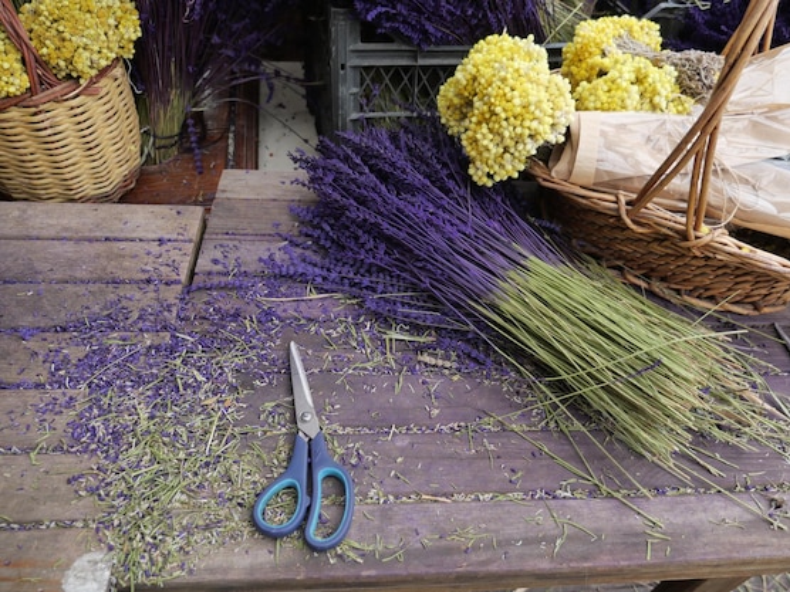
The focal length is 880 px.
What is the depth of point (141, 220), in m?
1.002
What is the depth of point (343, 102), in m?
1.134
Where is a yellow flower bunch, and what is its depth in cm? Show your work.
Location: (505, 105)
Edges: (486, 185), (520, 39)
Apparent size = sqrt((520 - 486)**2 + (185 - 39)**2) = 150 px
Actual size ~ 15.5 cm
Distance from the camera = focal length * actual size / apparent size = 880 * 15.5 / 150 = 90.9 cm
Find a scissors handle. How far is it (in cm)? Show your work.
Location: (314, 504)
Edges: (321, 435), (328, 548)
Apparent size = sqrt((328 - 321)**2 + (548 - 435)**2) = 113 px
Actual size ~ 10.4 cm
Distance from the camera = focal length * actual size / apparent size = 880 * 10.4 / 113 = 81.0 cm
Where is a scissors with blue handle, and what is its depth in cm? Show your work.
Location: (303, 472)
Edges: (296, 344), (310, 547)
Apparent size = sqrt((310 - 296)**2 + (547 - 344)**2) = 203 px
Actual size ~ 18.5 cm
Distance from the camera = focal length * actual size / apparent size = 880 * 18.5 / 203 = 80.2 cm
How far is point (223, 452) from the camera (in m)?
0.815
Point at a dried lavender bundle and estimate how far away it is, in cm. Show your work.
Location: (515, 293)
Edges: (297, 161), (783, 437)
Apparent size = sqrt((783 - 297)**2 + (437 - 161)**2) = 559 px
Actual size ~ 59.3 cm
Distance from the camera = focal length * actual size / apparent size = 880 * 59.3 / 559 = 93.4 cm
